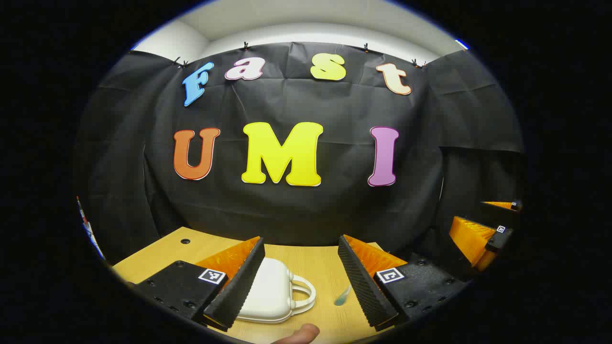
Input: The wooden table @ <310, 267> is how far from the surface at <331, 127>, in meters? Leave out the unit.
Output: 0.578
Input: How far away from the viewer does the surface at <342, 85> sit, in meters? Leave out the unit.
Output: 0.555
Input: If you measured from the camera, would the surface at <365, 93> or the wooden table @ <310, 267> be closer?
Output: wooden table @ <310, 267>
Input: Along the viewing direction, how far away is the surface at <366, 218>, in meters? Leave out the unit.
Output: 0.577
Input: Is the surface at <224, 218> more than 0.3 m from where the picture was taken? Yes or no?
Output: Yes
